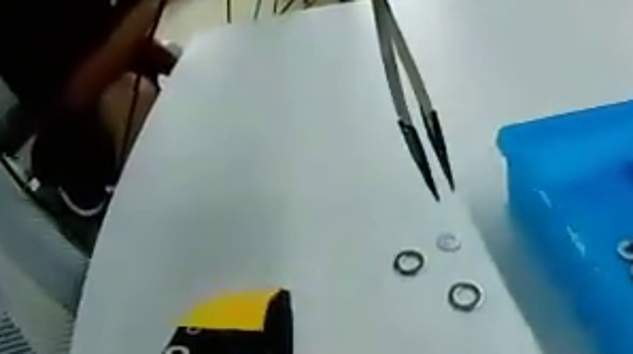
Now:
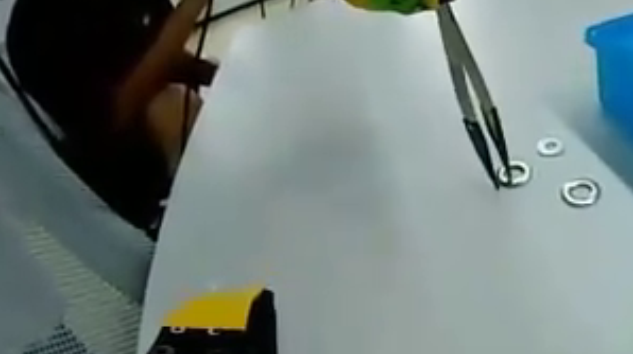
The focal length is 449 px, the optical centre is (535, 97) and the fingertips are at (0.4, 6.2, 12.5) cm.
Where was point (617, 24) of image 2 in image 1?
[533, 127]
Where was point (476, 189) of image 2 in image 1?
[376, 267]
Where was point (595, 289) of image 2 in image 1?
out of view
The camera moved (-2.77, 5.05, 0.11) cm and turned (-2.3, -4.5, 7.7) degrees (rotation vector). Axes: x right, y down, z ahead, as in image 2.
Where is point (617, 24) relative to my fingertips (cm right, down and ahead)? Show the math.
Match in image 1: (533, 127)
Lens distortion: small
Without the rotation = (533, 127) rotated by (2.3, 4.5, -7.7) degrees = (571, 107)
Disparity in y = 107 - 24 = 83 px
Pixels from centre = 107 - 97 = 10 px
Depth = (focal length * move down - pixels from centre * move ahead) / disparity = (449 * 5.05 - 10 * 0.11) / 83 = (2267.45 - 1.1) / 83 = 2266.35 / 83 = 27.3 cm
Right of the camera ~ 5.1 cm
Down from the camera ~ -4.6 cm
Offset = (right, down, depth) - fingertips = (5.1, -4.6, 27.3) - (0.4, 6.2, 12.5) = (4.7, -10.8, 14.8) cm
Between the fingers? no
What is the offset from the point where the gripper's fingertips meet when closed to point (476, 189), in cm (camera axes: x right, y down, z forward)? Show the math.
Match in image 1: (376, 267)
Lens distortion: too large to triangulate
Depth by eye ~ 23.3 cm
Right of the camera = (x - centre x) * depth / focal length = (476 - 535) * 23.3 / 449 = -3.1 cm
Down from the camera = (y - centre y) * depth / focal length = (189 - 97) * 23.3 / 449 = 4.8 cm
Offset = (right, down, depth) - fingertips = (-3.1, 4.8, 23.3) - (0.4, 6.2, 12.5) = (-3.5, -1.4, 10.8) cm
Between the fingers? no
